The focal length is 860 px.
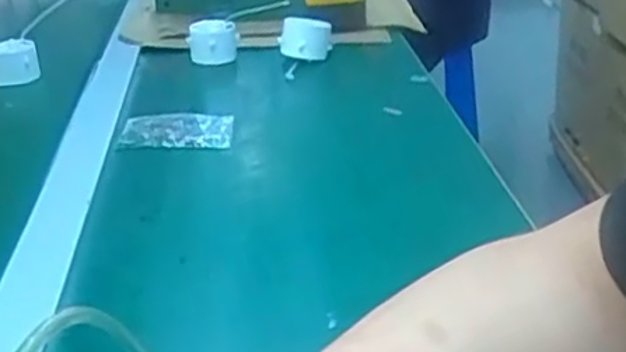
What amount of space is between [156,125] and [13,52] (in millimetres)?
231

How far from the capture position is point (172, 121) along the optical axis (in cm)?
74.7

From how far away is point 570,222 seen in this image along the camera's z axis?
0.41 m

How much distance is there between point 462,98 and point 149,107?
1.53 metres

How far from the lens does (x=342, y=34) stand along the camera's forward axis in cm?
93.7

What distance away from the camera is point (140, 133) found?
726 millimetres

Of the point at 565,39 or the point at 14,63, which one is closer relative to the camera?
the point at 14,63

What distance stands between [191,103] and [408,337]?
479mm

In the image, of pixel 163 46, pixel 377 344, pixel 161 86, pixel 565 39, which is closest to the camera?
pixel 377 344

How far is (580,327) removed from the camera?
369mm

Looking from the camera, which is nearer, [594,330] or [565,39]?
[594,330]

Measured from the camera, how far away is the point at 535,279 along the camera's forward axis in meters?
0.38

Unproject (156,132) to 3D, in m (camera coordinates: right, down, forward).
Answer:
(-0.134, -0.037, 0.729)

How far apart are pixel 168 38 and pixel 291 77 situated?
0.20 m

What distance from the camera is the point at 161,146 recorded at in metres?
0.70

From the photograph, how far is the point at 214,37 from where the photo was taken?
88.7 cm

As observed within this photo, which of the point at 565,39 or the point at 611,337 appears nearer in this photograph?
the point at 611,337

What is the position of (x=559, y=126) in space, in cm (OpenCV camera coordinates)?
(60.9, -12.2, 218.7)

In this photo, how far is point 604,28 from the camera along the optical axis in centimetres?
203.5

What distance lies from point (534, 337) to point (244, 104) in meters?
0.47

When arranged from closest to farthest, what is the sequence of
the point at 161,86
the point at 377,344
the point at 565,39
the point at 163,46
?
the point at 377,344
the point at 161,86
the point at 163,46
the point at 565,39

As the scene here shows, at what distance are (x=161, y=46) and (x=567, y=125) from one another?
1483 mm

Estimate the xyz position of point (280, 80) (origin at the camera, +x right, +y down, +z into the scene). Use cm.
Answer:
(-3.2, -9.3, 83.9)
